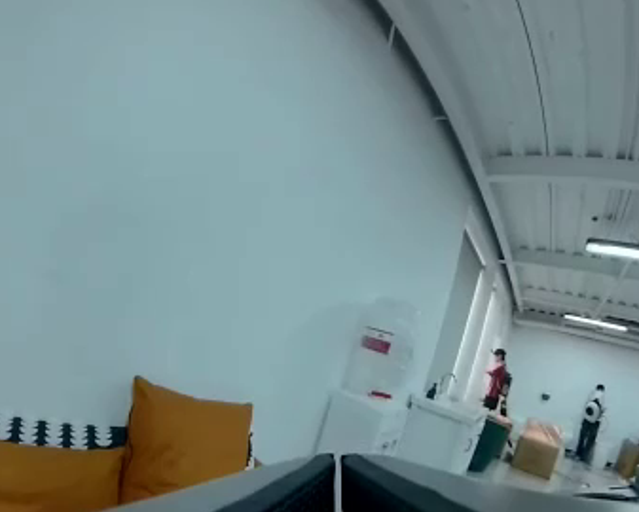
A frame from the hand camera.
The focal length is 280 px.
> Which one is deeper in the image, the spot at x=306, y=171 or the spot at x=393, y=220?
That would be the spot at x=393, y=220.
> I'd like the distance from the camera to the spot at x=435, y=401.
Close to 184.4 cm.
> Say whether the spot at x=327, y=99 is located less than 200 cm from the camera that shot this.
yes
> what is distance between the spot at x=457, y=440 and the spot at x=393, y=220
Roughly 151.0 cm.
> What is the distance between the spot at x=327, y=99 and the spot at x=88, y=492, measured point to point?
Somewhere around 149.7 cm.
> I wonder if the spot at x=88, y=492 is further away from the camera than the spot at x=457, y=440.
no
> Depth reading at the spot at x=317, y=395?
The depth is 116.0 cm.
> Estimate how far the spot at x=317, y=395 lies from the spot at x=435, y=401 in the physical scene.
I get 120.2 cm.
